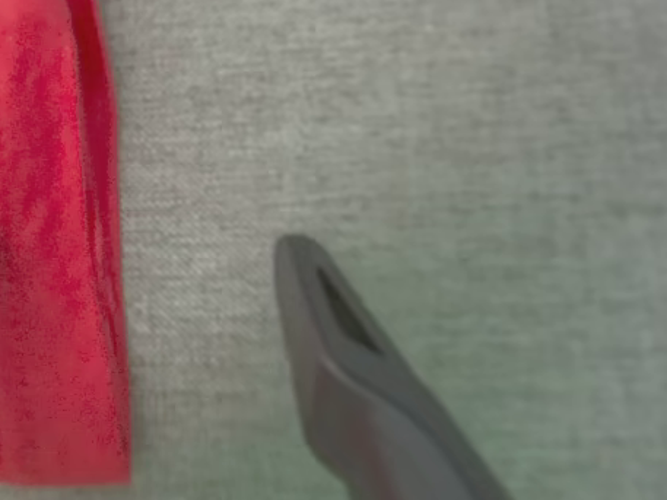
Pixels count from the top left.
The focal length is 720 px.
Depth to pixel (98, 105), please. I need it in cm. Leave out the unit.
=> 11.5
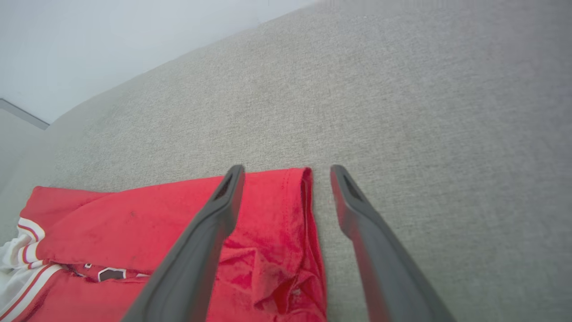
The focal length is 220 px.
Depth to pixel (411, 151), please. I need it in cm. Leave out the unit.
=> 16.6
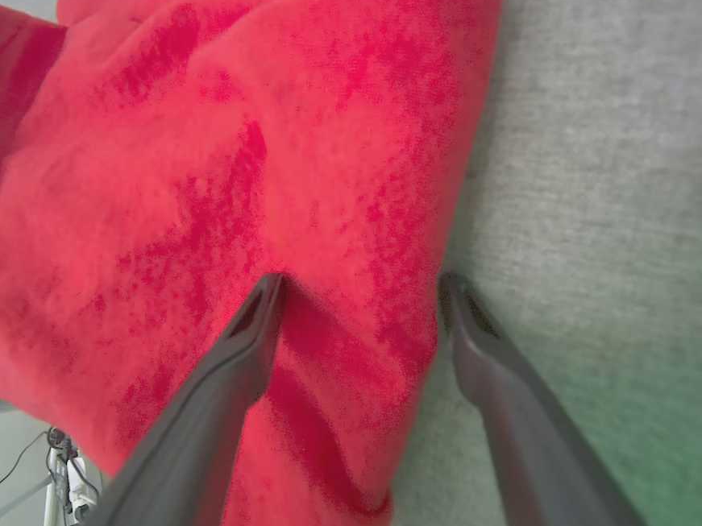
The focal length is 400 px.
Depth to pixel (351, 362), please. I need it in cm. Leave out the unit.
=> 10.4
